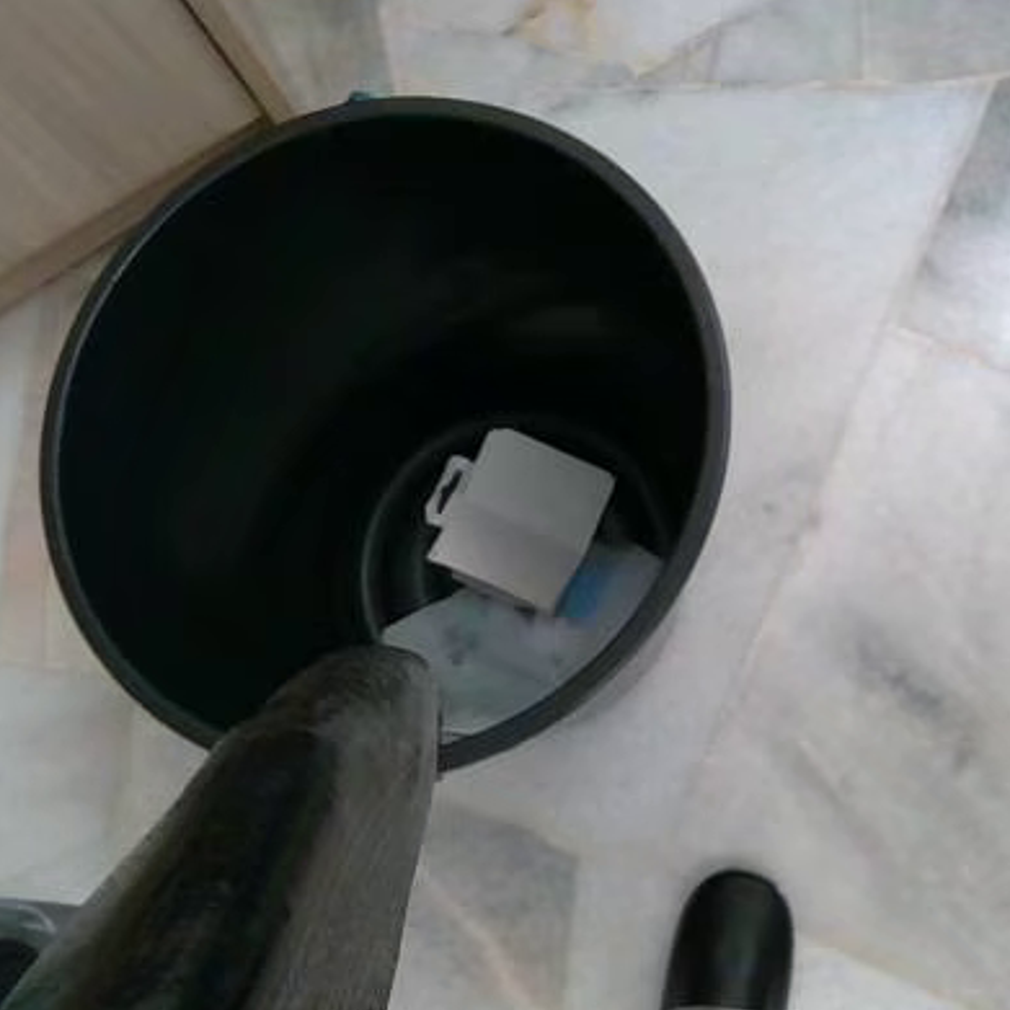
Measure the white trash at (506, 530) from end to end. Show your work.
Physical span ≈ 10.2 cm
Endpoints: (481, 588), (546, 444)
Apparent span = √((546 − 481)² + (588 − 444)²) = 158 px
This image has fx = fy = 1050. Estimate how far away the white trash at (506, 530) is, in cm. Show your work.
Distance from the camera = focal length × physical span ÷ apparent span = 1050 × 10.2 ÷ 158 = 67.8 cm
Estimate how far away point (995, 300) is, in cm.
67.8
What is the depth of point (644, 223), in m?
0.419
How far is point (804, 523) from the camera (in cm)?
67.1
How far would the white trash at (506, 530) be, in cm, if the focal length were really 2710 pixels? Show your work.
Distance from the camera = focal length × physical span ÷ apparent span = 2710 × 10.2 ÷ 158 = 174.9 cm
